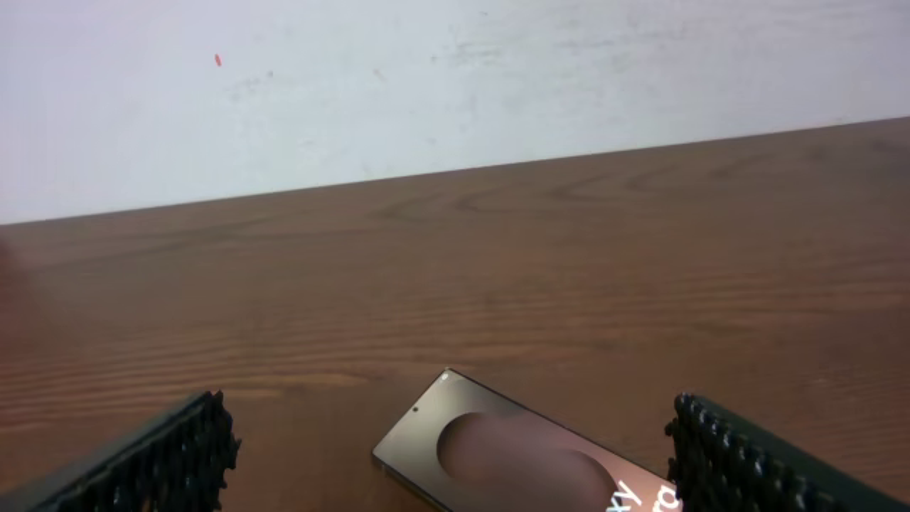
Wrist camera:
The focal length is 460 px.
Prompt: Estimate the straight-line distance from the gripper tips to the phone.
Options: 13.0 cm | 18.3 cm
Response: 18.3 cm

